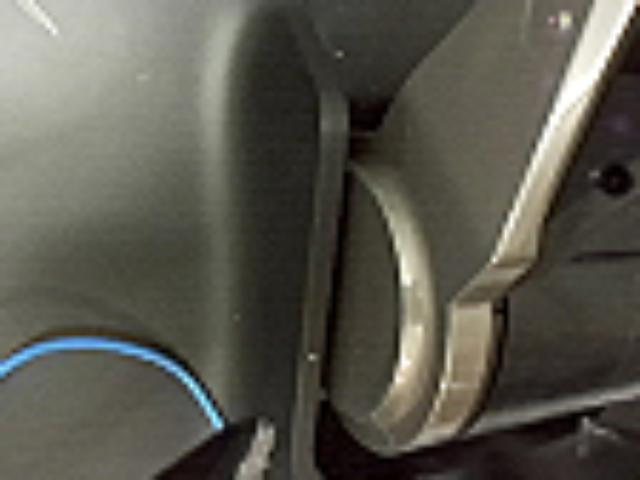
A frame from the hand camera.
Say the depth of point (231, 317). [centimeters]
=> 22.2 cm
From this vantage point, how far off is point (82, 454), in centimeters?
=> 20.8 cm
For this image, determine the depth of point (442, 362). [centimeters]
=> 16.3 cm
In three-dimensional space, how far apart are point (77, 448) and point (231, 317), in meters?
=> 0.080 m
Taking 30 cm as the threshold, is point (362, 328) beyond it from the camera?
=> no
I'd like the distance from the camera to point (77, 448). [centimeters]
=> 20.7 cm
